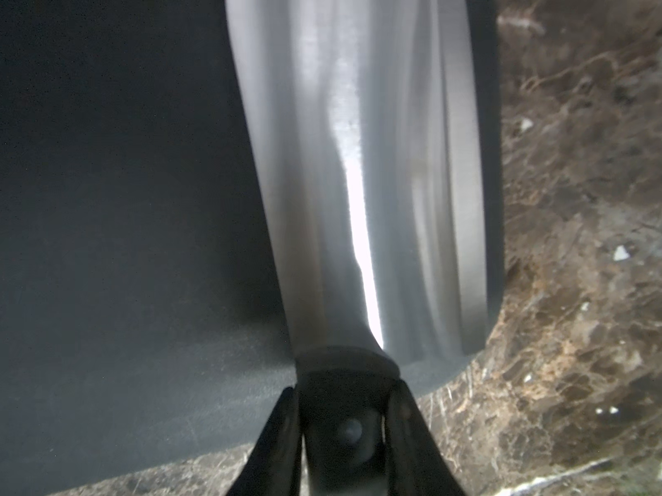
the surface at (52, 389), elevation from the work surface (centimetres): 0.0
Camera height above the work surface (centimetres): 10.1
